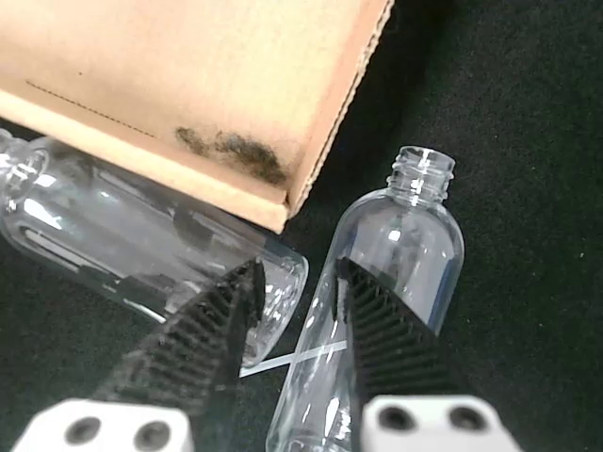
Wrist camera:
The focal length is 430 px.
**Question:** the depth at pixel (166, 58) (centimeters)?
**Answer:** 14.5

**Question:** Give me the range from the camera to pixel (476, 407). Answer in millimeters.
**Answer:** 78

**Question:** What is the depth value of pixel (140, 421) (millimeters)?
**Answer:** 75

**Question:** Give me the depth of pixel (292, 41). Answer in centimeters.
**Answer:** 14.5

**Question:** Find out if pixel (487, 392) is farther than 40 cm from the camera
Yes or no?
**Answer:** No.

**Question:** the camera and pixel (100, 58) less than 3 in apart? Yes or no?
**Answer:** No.

